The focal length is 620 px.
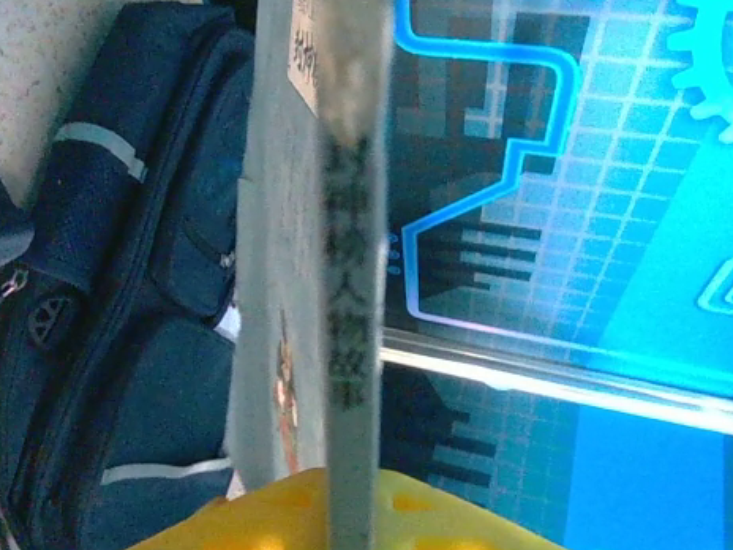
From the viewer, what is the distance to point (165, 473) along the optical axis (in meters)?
0.420

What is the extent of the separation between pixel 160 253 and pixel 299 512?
0.318 m

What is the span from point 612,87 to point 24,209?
1.420 feet

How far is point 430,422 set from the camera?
3.035 ft

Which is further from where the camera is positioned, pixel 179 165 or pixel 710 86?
pixel 710 86

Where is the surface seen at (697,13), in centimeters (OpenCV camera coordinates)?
(22.6, -17.9, 42.6)

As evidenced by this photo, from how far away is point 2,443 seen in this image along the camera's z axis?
0.306 meters

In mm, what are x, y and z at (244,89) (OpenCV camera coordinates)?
(-83, -126, 414)

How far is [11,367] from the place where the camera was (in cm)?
30.8

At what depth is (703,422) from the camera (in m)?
0.873

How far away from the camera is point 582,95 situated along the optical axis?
509mm

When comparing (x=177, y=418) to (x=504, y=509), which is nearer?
(x=177, y=418)

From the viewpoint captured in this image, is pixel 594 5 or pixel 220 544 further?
pixel 594 5

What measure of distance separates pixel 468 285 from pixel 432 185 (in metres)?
0.196

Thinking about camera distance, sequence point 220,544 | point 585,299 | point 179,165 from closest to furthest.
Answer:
point 220,544
point 179,165
point 585,299

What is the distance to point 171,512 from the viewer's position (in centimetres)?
44.3

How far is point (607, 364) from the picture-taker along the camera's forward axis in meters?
0.884

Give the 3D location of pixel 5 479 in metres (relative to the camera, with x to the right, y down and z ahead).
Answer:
(-0.187, 0.106, 0.307)

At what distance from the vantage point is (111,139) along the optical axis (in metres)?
0.334

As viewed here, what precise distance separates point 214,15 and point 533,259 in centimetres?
46.5

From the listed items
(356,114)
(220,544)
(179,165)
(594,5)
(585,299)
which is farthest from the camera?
(585,299)

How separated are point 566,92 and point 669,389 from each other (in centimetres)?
55.6

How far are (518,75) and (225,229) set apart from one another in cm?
26.9
